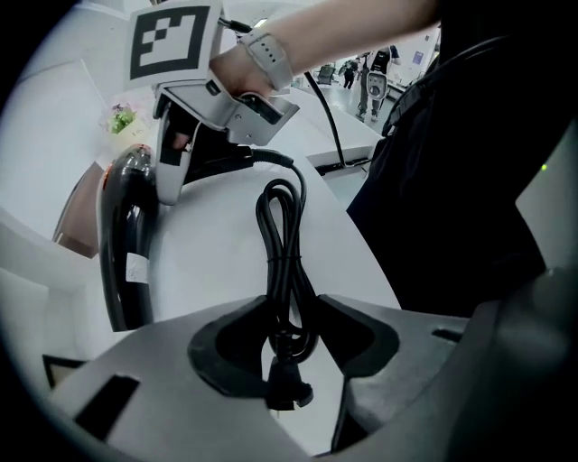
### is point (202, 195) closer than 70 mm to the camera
No.

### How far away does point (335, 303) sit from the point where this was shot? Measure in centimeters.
That's 7.4 cm.

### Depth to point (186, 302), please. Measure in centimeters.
I'd estimate 11.1 cm.

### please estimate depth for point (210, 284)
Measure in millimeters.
I'd estimate 120 mm.

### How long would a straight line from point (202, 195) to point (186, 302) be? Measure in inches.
5.3 in or so.

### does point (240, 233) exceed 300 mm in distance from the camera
No.

